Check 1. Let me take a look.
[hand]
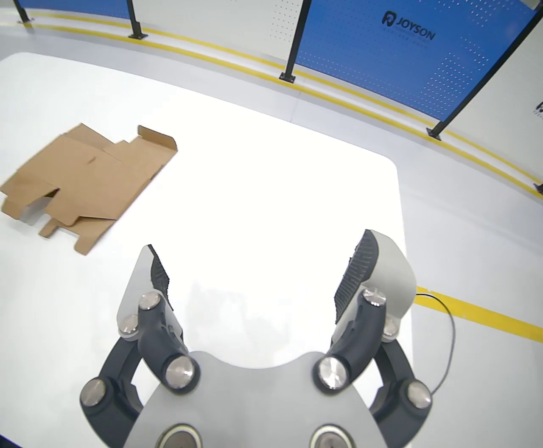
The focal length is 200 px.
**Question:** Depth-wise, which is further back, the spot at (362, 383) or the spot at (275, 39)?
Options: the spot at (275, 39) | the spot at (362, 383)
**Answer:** the spot at (275, 39)

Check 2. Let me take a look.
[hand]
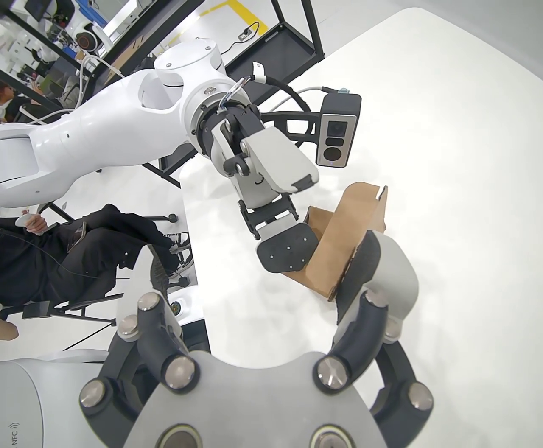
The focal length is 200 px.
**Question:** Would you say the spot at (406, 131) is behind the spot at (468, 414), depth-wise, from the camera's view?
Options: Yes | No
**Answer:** Yes

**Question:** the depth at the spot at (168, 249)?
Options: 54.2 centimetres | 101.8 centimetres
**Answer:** 101.8 centimetres

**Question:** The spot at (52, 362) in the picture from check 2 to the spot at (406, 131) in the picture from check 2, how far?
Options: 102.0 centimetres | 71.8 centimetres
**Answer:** 71.8 centimetres

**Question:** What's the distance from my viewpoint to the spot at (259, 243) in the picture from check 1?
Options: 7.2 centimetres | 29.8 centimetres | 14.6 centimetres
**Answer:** 29.8 centimetres

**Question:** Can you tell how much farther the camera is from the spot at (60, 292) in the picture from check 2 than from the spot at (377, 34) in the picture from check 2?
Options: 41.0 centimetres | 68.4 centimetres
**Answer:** 41.0 centimetres

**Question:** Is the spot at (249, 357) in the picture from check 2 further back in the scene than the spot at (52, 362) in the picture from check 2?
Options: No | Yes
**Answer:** No

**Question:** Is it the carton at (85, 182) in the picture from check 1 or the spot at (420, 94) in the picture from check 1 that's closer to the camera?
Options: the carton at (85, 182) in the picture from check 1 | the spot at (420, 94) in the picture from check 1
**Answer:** the carton at (85, 182) in the picture from check 1

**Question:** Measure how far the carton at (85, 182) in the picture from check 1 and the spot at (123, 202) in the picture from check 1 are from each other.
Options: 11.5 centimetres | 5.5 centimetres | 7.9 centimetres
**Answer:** 5.5 centimetres

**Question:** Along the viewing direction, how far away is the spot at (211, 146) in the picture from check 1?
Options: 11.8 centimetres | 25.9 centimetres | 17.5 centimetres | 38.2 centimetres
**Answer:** 38.2 centimetres

